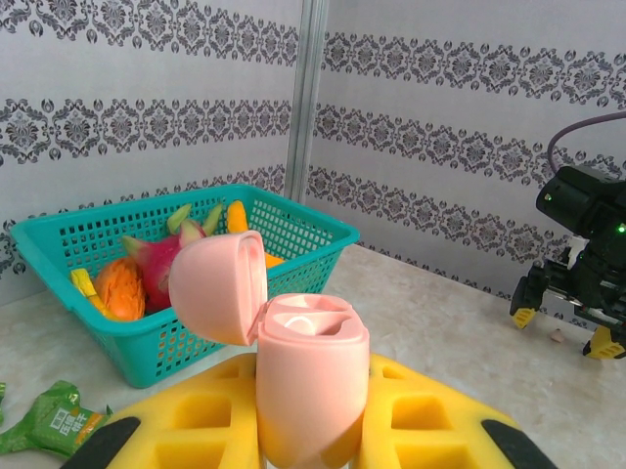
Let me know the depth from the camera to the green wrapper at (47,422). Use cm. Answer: Approx. 30.7 cm
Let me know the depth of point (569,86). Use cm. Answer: Approx. 56.2 cm
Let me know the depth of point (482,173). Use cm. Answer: Approx. 66.2 cm
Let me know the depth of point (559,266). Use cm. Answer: Approx. 49.0 cm
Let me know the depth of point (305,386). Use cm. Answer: Approx. 6.1 cm
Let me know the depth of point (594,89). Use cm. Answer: Approx. 54.7 cm
